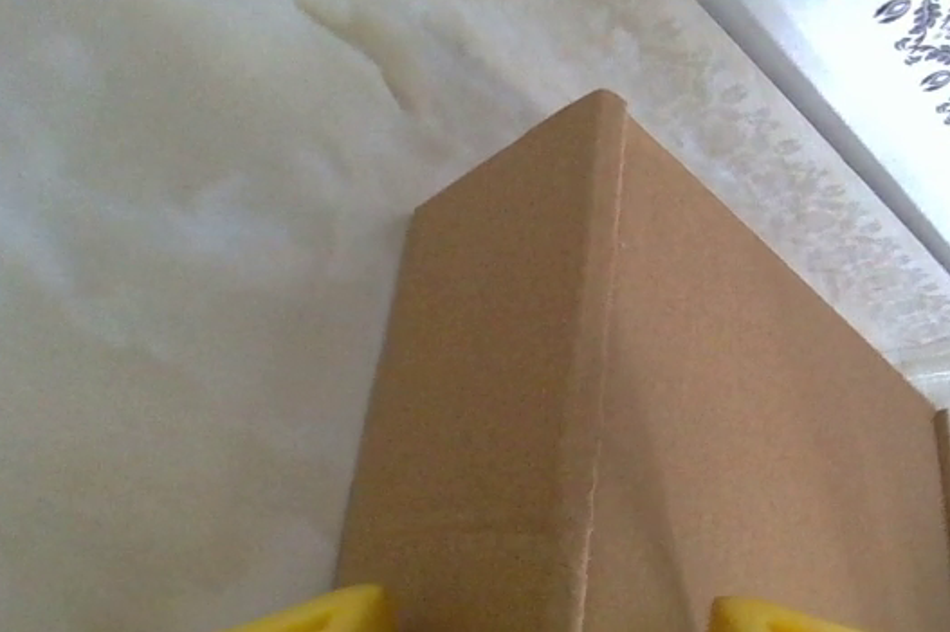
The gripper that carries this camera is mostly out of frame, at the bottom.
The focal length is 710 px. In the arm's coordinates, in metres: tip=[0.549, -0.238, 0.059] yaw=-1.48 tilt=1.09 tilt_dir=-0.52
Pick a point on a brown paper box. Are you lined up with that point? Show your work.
Brown paper box: at (631, 427)
Where the gripper would land if lowered straight down: (551, 630)
Gap right in the picture ≈ 0.002 m
Gap up in the picture ≈ 0.026 m
Picture right, in the arm's axes = (cos(yaw), sin(yaw)) = (cos(-1.48), sin(-1.48)) = (0.091, -0.996)
Picture up, in the arm's axes = (-sin(yaw), cos(yaw)) = (0.996, 0.091)
Move = gap right * picture right + gap up * picture up = 0.002 * (0.091, -0.996) + 0.026 * (0.996, 0.091) = (0.026, 0.000) m
Goal = tip + move = (0.549, -0.238) + (0.026, 0.000) = (0.575, -0.238) m
Distance to move = sqrt(0.026^2 + 0.000^2) = 0.026 m
Lined up (within 0.02 m)? 0.026 >= 0.02, so no
